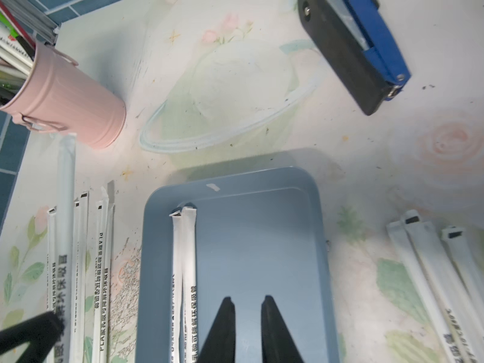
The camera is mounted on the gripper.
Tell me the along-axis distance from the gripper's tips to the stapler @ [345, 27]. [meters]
0.188 m
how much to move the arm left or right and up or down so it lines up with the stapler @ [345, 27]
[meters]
right by 0.102 m / up by 0.131 m
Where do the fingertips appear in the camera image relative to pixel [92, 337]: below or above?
above
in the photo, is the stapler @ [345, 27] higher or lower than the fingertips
higher
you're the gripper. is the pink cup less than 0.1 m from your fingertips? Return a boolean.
false
